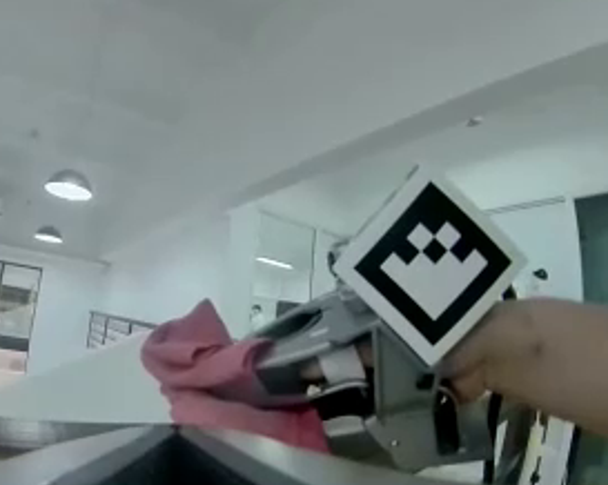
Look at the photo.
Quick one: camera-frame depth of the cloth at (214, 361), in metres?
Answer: 0.200 m
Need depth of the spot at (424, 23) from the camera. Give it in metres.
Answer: 1.619 m
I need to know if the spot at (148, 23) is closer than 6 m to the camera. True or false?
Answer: True
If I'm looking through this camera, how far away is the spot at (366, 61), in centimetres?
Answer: 185.7 cm
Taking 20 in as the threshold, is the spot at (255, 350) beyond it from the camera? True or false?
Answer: False
